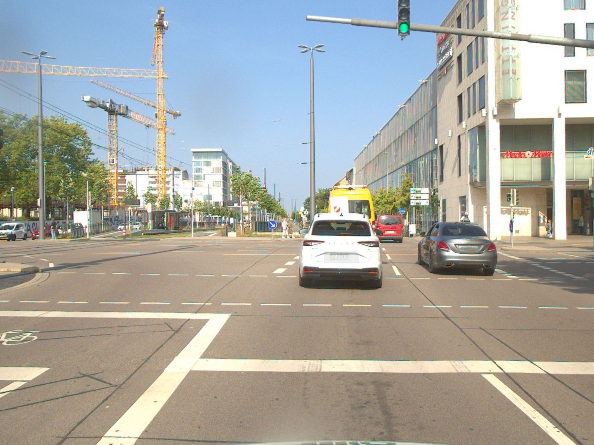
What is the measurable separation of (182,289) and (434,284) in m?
5.75

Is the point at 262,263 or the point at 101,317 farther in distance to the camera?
the point at 262,263

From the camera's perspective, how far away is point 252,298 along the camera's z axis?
11331mm

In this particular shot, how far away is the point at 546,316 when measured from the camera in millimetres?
9433

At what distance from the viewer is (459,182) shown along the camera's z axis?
183 ft

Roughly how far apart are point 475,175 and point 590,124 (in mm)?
10333

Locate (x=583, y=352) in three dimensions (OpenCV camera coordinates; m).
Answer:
(3.37, 1.46, 6.95)

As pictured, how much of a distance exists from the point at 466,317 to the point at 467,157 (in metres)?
46.1

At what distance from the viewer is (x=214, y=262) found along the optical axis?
65.4ft

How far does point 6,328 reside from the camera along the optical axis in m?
8.32

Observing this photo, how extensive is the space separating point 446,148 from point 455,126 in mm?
4014

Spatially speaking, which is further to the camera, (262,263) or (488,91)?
(488,91)

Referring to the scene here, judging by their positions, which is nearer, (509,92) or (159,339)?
(159,339)

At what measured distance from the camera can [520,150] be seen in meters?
49.8

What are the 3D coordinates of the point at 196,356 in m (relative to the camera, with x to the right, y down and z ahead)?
(-1.13, 1.45, 6.83)

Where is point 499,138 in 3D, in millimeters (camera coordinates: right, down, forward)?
(17223, -6818, 50335)

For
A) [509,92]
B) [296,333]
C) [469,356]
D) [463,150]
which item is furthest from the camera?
[463,150]

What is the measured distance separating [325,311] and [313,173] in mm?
38988

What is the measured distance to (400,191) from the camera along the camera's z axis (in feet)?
242

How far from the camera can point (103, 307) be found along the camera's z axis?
33.2 ft

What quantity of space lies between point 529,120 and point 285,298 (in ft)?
139

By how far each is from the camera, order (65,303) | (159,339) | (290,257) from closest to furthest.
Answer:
(159,339), (65,303), (290,257)

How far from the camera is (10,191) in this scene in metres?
79.0
